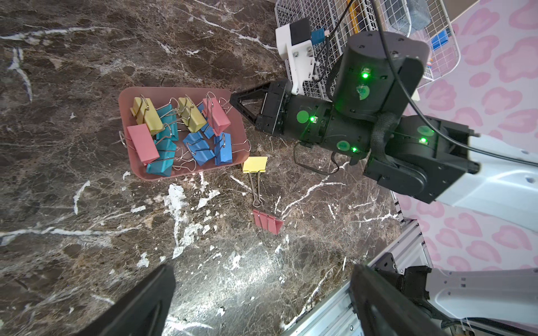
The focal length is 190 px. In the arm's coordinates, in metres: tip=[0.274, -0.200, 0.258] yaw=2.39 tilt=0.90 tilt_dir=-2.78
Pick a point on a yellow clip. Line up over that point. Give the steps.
Yellow clip: pixel (255, 164)
Where the gripper would land: (187, 245)
Offset right in the picture ≈ 0.108 m
Offset up in the picture ≈ 0.138 m
Picture right, in the arm's axes = (cos(yaw), sin(yaw)) = (cos(2.39), sin(2.39)) = (-0.731, 0.683)
Picture up, in the arm's axes = (-sin(yaw), cos(yaw)) = (-0.683, -0.731)
Move = offset right × picture right + offset up × picture up = 0.108 × (-0.731, 0.683) + 0.138 × (-0.683, -0.731) = (-0.173, -0.027) m
Goal = tip + move = (0.274, -0.200) + (-0.173, -0.027) = (0.101, -0.227) m
Distance to move = √((-0.173)² + (-0.027)²) = 0.175 m
Lined up already (within 0.02 m)? 0.175 ≥ 0.02, so no
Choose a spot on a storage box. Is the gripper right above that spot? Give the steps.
Storage box: pixel (125, 97)
Where the gripper would land: (187, 245)
Offset right in the picture ≈ -0.114 m
Offset up in the picture ≈ 0.196 m
Picture right, in the arm's axes = (cos(yaw), sin(yaw)) = (cos(2.39), sin(2.39)) = (-0.731, 0.683)
Picture up, in the arm's axes = (-sin(yaw), cos(yaw)) = (-0.683, -0.731)
Move = offset right × picture right + offset up × picture up = -0.114 × (-0.731, 0.683) + 0.196 × (-0.683, -0.731) = (-0.051, -0.221) m
Goal = tip + move = (0.274, -0.200) + (-0.051, -0.221) = (0.223, -0.421) m
Distance to move = √((-0.051)² + (-0.221)²) = 0.227 m
Lined up (within 0.02 m)? 0.227 ≥ 0.02, so no
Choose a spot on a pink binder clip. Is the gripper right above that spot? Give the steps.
Pink binder clip: pixel (216, 116)
Where the gripper would land: (187, 245)
Offset right in the picture ≈ 0.016 m
Offset up in the picture ≈ 0.194 m
Picture right, in the arm's axes = (cos(yaw), sin(yaw)) = (cos(2.39), sin(2.39)) = (-0.731, 0.683)
Picture up, in the arm's axes = (-sin(yaw), cos(yaw)) = (-0.683, -0.731)
Move = offset right × picture right + offset up × picture up = 0.016 × (-0.731, 0.683) + 0.194 × (-0.683, -0.731) = (-0.144, -0.131) m
Goal = tip + move = (0.274, -0.200) + (-0.144, -0.131) = (0.130, -0.331) m
Distance to move = √((-0.144)² + (-0.131)²) = 0.195 m
Lined up (within 0.02 m)? 0.195 ≥ 0.02, so no
